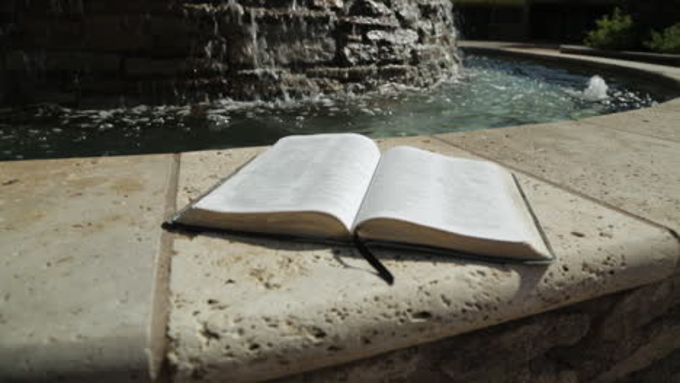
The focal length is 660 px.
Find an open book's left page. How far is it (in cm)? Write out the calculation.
Position in the image: (294, 189)
Edges: (176, 221), (377, 164)
Size in pixels = √((377 − 176)² + (221 − 164)²) = 209 px
Physical size ≈ 17.6 cm
Distance = focal length × physical size ÷ size in pixels = 660 × 17.6 ÷ 209 = 55.6 cm
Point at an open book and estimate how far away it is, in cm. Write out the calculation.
Position in the image: (375, 198)
Edges: (183, 209), (532, 215)
Size in pixels = √((532 − 183)² + (215 − 209)²) = 349 px
Physical size ≈ 28.9 cm
Distance = focal length × physical size ÷ size in pixels = 660 × 28.9 ÷ 349 = 54.7 cm
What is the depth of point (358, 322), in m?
0.454
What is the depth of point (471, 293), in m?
0.481
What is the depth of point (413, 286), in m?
0.474
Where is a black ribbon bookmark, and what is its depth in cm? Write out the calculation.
Position in the image: (374, 261)
Edges: (355, 234), (393, 283)
Size in pixels = √((393 − 355)² + (283 − 234)²) = 62 px
Physical size ≈ 4.5 cm
Distance = focal length × physical size ÷ size in pixels = 660 × 4.5 ÷ 62 = 47.9 cm
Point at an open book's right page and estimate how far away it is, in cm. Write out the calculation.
Position in the image: (449, 205)
Edges: (371, 184), (539, 234)
Size in pixels = √((539 − 371)² + (234 − 184)²) = 175 px
Physical size ≈ 14.5 cm
Distance = focal length × physical size ÷ size in pixels = 660 × 14.5 ÷ 175 = 54.7 cm
